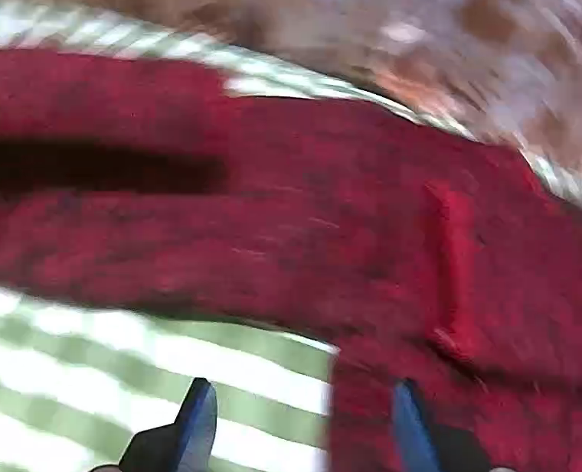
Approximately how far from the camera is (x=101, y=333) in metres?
0.165

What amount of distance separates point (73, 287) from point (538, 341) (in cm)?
20.1

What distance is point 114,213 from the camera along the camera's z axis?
0.609 feet

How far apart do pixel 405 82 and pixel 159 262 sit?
27.8cm

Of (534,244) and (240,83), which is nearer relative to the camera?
(534,244)

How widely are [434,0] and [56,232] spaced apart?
30.1 cm

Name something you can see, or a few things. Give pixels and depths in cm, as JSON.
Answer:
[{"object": "sleeve", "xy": [57, 176], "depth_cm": 19.1}]

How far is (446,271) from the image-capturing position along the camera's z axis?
203mm

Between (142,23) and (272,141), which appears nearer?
(272,141)

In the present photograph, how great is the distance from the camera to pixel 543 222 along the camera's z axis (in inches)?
10.01

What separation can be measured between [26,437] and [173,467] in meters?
0.088

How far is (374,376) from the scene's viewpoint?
175 millimetres

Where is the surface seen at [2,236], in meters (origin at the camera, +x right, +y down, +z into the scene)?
(-0.123, -0.002, 0.174)

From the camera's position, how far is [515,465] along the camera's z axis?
154 millimetres

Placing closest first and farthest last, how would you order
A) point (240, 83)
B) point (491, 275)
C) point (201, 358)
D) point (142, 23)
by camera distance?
point (201, 358) → point (491, 275) → point (240, 83) → point (142, 23)

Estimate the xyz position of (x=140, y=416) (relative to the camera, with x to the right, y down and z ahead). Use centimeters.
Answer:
(-5.3, 6.2, 14.9)

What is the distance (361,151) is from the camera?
24.8 cm

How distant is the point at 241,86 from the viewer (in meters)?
0.306
